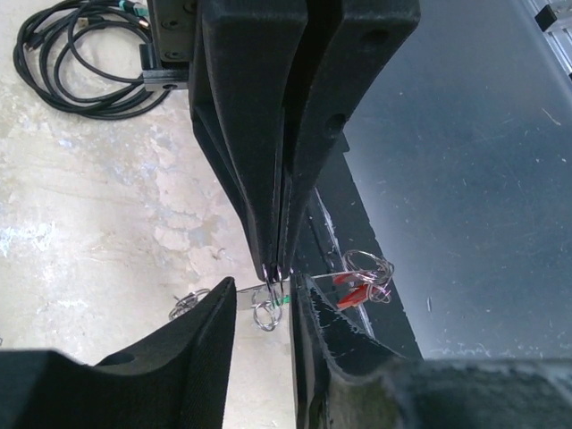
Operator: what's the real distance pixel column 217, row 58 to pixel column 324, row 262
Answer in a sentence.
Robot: The 3D distance between pixel column 217, row 58 and pixel column 324, row 262 comes to 37.7 cm.
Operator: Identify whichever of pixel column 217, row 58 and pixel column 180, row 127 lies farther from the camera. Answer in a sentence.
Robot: Out of pixel column 217, row 58 and pixel column 180, row 127, the one further from the camera is pixel column 180, row 127.
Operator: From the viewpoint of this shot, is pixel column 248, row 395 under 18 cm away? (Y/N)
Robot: N
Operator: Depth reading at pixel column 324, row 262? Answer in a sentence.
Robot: Along the camera's viewing axis, pixel column 324, row 262 is 44.8 cm out.
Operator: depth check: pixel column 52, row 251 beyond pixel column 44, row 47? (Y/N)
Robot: N
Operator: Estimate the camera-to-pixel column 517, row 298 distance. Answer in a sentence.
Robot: Relative to the camera, pixel column 517, row 298 sits at a depth of 46.4 cm.
